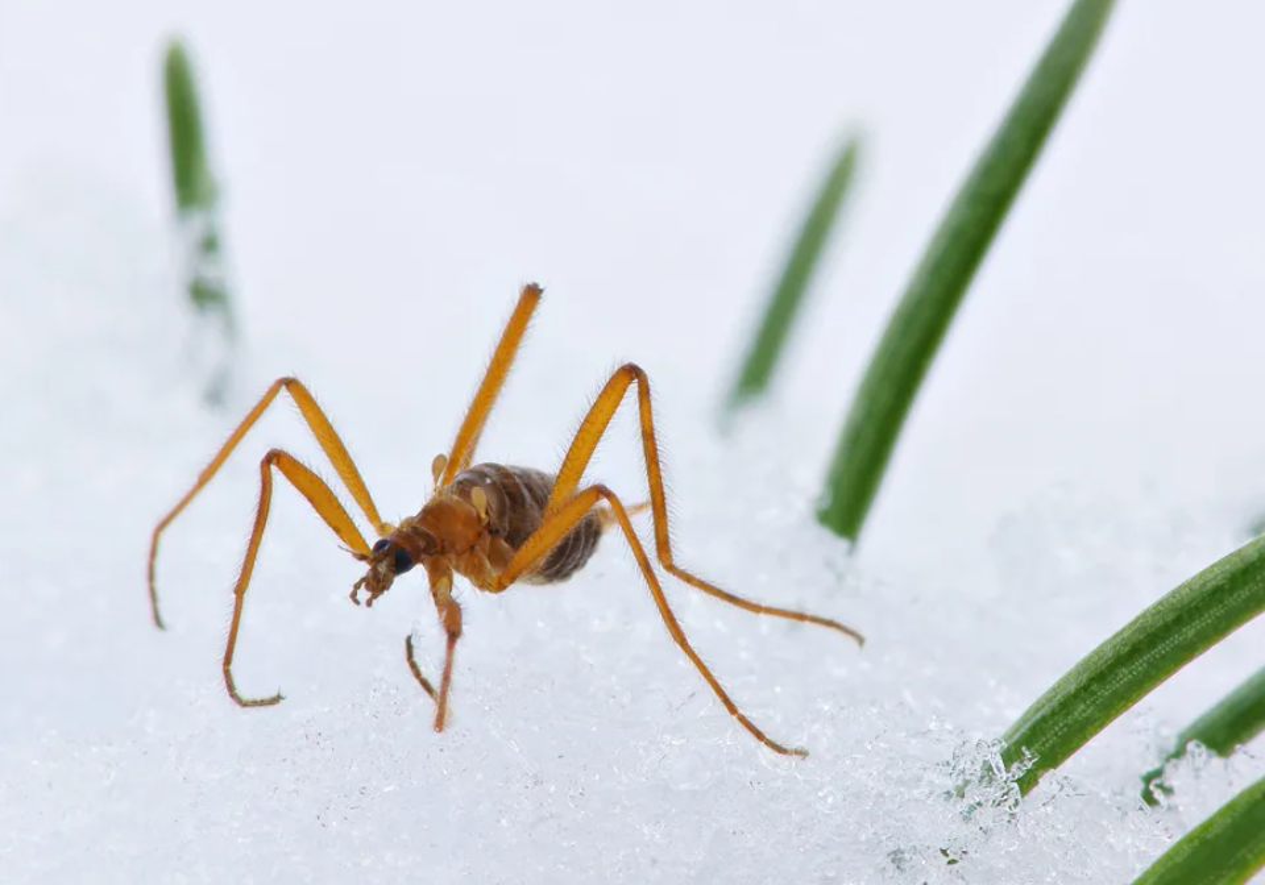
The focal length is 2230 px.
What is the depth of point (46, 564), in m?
0.04
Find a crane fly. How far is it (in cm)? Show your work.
Position in the image: (481, 522)
Opposite edges: (186, 495), (861, 638)
Size in pixels = sqrt((861 - 186)^2 + (638 - 495)^2) = 690 px
Physical size ≈ 1.2 cm
Depth = focal length * physical size / size in pixels = 2230 * 1.2 / 690 = 3.9 cm
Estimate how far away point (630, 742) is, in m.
0.03
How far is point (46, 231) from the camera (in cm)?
5.2
